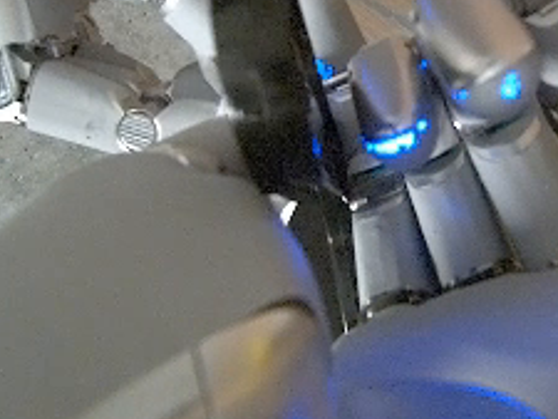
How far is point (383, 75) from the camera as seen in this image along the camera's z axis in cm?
9.7

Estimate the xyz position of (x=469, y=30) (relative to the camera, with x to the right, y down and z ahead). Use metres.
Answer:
(0.031, -0.027, 0.083)

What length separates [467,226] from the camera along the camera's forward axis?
0.098 m

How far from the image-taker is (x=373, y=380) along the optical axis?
6.6 centimetres

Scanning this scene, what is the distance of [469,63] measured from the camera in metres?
0.082

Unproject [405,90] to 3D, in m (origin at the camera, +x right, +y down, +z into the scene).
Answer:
(0.023, -0.020, 0.095)

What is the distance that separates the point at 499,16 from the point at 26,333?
0.242 feet

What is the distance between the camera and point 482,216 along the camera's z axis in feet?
0.320

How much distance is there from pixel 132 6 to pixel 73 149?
0.237 metres

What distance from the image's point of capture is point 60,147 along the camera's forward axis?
968 millimetres

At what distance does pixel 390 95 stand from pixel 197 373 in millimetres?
59

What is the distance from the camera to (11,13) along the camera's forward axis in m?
0.199

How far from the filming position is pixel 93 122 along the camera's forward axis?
221 millimetres

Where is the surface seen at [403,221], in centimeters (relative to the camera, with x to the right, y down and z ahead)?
(2.5, 0.2, 10.8)

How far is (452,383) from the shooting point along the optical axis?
0.062 m

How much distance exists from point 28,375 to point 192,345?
0.014 metres
